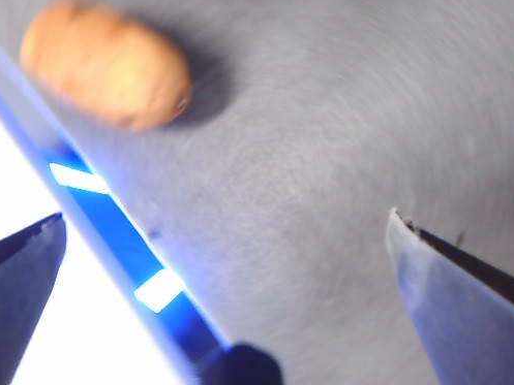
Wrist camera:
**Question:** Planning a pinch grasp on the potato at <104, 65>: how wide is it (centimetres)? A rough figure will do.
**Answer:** 5 cm

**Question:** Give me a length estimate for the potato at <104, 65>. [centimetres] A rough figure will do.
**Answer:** 9 cm

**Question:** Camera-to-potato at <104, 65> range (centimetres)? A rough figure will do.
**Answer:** 23 cm

